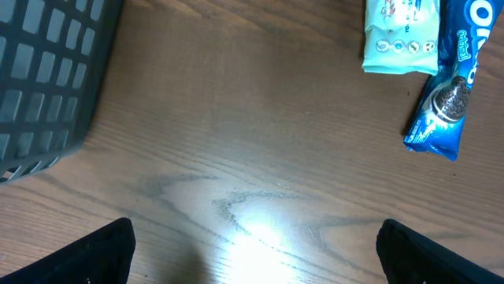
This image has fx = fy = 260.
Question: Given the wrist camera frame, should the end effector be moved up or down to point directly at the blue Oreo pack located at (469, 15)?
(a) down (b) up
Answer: (b)

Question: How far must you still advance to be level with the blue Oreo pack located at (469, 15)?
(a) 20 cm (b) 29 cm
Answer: (a)

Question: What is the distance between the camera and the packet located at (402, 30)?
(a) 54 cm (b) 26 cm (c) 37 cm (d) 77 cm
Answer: (b)

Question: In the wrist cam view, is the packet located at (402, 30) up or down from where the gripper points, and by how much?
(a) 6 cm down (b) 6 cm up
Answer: (b)

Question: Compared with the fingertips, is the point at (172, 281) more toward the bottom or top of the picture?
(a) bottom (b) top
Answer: (a)

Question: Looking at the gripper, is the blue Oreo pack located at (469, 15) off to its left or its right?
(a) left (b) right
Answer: (b)

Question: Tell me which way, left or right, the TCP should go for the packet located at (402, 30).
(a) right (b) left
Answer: (a)

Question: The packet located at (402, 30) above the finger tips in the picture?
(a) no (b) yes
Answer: (b)

